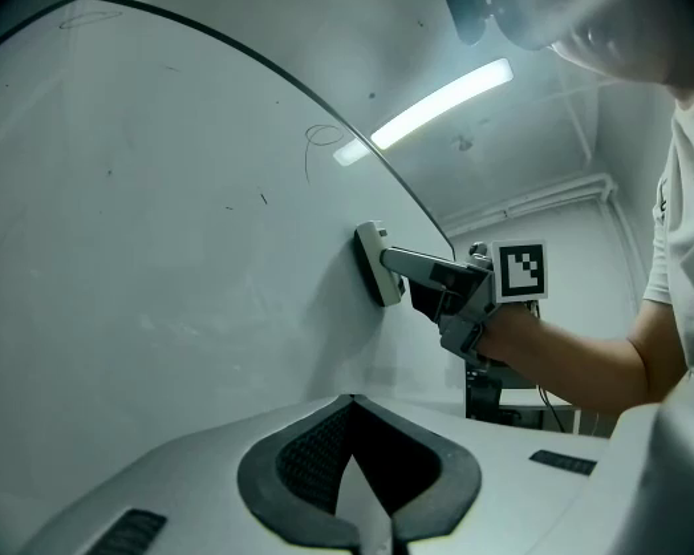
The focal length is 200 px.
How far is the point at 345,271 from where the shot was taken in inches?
9.49

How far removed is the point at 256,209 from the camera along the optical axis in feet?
0.56

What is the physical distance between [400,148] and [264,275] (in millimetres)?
2223

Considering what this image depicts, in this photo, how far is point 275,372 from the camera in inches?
5.80

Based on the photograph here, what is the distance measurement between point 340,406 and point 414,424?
0.128 ft

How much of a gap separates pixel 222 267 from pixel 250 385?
0.300 feet

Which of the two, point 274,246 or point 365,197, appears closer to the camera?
point 274,246

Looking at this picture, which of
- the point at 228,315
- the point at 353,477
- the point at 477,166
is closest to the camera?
the point at 228,315

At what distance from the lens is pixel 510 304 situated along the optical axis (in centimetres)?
19.0

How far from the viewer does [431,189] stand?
2.26 m

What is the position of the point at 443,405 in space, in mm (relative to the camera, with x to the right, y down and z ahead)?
(240, 313, 407)

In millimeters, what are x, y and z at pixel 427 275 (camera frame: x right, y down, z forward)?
(91, -3, 217)

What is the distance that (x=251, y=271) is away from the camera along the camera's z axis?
155 mm

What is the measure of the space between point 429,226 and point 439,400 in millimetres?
482

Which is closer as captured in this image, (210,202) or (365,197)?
(210,202)

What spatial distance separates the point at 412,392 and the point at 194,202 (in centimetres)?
38.2

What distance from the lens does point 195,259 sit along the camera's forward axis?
0.406 ft

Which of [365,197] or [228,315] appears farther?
[365,197]

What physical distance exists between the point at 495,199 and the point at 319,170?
2806mm

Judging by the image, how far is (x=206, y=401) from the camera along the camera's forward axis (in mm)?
104

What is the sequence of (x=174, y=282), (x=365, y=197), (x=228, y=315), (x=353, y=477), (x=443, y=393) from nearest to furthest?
(x=174, y=282)
(x=228, y=315)
(x=353, y=477)
(x=365, y=197)
(x=443, y=393)

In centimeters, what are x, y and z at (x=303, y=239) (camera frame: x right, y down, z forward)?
(-4.5, -3.9, 20.4)

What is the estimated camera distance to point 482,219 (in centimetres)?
223.1
